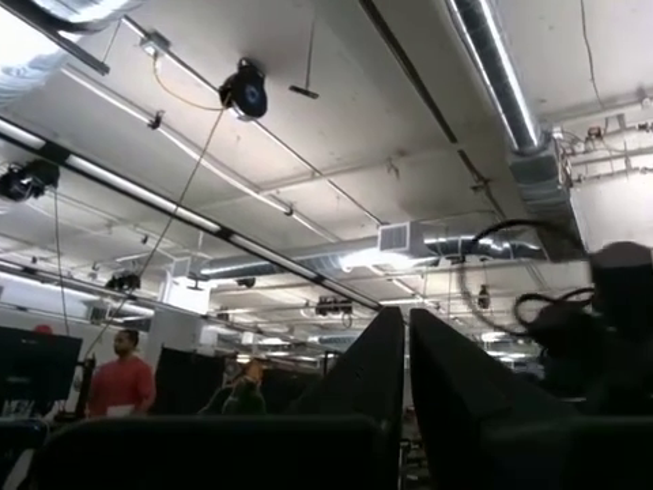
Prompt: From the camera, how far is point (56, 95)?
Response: It's 268.5 centimetres away.

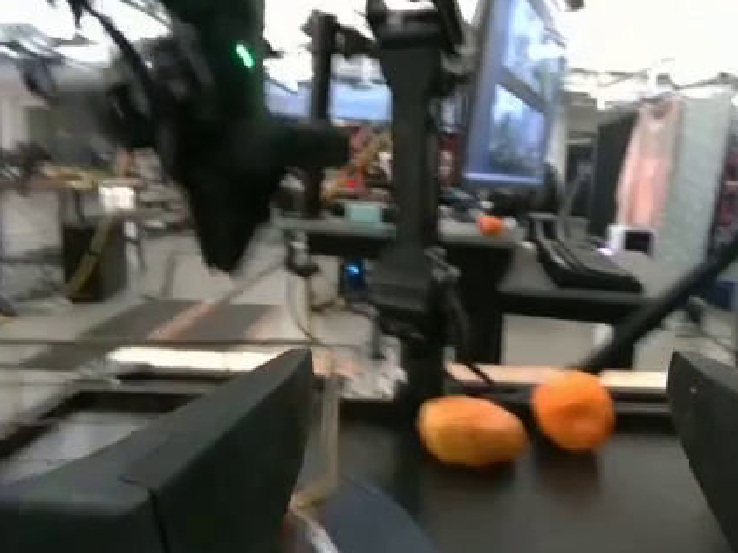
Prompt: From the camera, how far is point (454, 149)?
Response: It's 89.8 centimetres away.

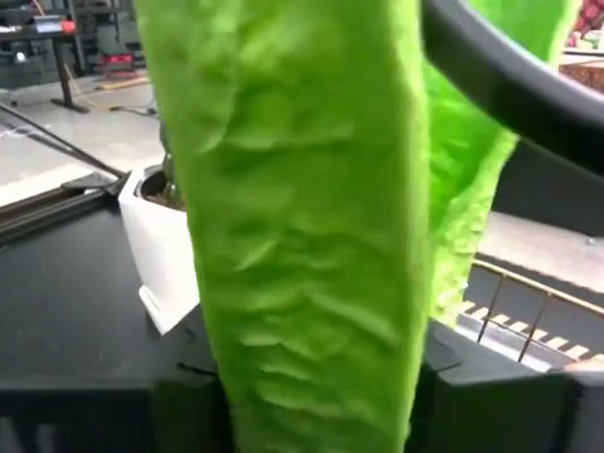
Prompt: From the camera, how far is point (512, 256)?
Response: It's 204.1 centimetres away.

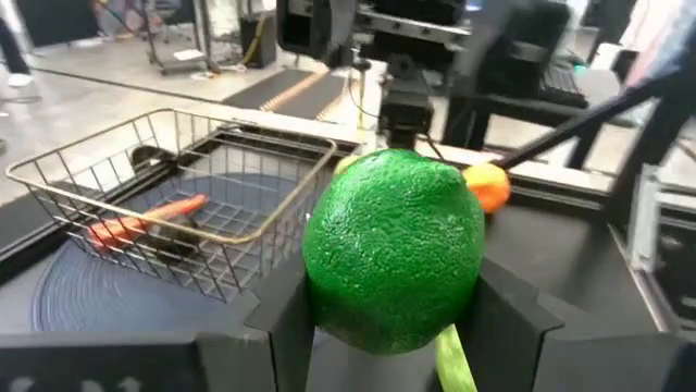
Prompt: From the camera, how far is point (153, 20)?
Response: It's 372.4 centimetres away.

